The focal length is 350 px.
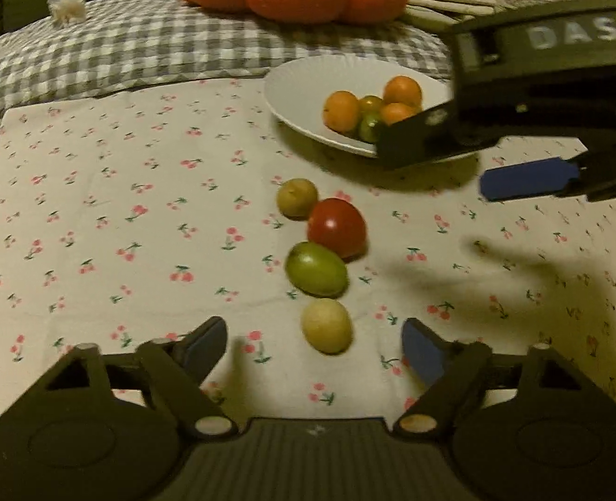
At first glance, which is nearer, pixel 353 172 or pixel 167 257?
pixel 167 257

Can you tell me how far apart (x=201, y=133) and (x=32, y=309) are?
0.687ft

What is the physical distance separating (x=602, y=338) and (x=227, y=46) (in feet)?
1.57

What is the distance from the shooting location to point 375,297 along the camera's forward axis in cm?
20.2

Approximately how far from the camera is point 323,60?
1.147ft

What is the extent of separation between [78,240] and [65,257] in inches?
0.64

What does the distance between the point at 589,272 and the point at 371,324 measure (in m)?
0.21

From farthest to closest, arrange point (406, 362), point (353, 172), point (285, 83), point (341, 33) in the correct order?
1. point (341, 33)
2. point (285, 83)
3. point (353, 172)
4. point (406, 362)

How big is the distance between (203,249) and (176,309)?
4.6 cm

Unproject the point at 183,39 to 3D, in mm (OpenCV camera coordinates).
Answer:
(-154, -254, 349)

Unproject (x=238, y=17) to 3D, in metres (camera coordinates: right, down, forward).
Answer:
(-0.094, -0.307, 0.381)

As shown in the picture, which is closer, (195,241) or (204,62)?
(195,241)

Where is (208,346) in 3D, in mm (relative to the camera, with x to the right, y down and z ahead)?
(-36, 35, 118)

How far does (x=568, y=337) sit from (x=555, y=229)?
116 millimetres

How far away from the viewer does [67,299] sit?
0.18 meters

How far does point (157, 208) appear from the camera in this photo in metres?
0.24

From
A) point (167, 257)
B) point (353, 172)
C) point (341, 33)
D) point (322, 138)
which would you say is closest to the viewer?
point (167, 257)

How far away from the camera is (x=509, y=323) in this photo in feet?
0.64

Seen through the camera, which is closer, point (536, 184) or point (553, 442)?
point (553, 442)

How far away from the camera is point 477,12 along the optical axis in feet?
1.60

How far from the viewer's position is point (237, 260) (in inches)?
8.33

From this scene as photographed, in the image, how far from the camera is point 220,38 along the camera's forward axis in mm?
360

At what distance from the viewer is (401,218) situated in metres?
0.25
